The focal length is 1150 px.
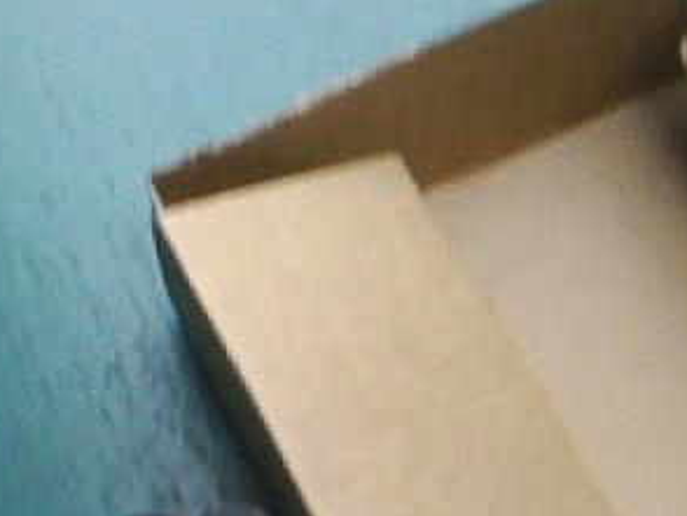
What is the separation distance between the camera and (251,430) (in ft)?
1.283

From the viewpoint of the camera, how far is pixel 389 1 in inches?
20.44

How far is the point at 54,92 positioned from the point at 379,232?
7.17 inches

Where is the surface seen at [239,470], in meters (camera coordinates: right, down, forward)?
(-0.039, 0.081, 0.436)

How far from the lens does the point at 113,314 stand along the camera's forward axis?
1.499 ft

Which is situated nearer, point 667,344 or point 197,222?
point 197,222

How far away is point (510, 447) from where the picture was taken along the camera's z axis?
366mm

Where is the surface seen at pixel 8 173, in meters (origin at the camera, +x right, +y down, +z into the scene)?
(-0.141, -0.036, 0.477)

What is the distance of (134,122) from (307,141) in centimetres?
13.9

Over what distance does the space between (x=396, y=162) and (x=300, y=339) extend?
0.306 ft

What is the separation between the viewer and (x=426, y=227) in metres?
0.405

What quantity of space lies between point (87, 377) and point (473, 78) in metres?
0.184

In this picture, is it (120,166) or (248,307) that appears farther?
(120,166)

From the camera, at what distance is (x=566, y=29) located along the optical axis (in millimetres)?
403

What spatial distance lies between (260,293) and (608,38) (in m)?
0.166

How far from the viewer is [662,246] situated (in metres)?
0.477

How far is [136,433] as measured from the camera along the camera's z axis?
0.438m

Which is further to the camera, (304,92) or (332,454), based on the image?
(304,92)

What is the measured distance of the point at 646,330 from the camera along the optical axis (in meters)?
0.463

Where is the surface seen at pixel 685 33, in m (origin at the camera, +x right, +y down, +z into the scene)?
(0.126, -0.084, 0.461)

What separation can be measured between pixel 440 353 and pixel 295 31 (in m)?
0.195
